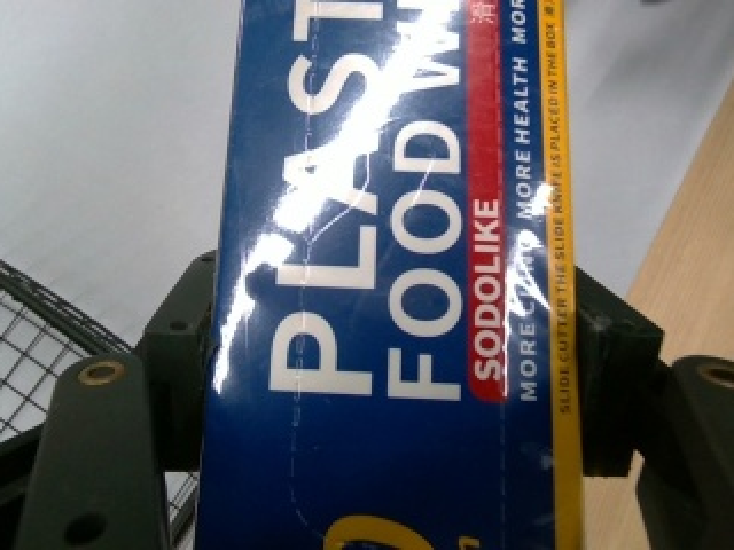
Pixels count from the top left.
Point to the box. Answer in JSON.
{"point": [391, 285]}
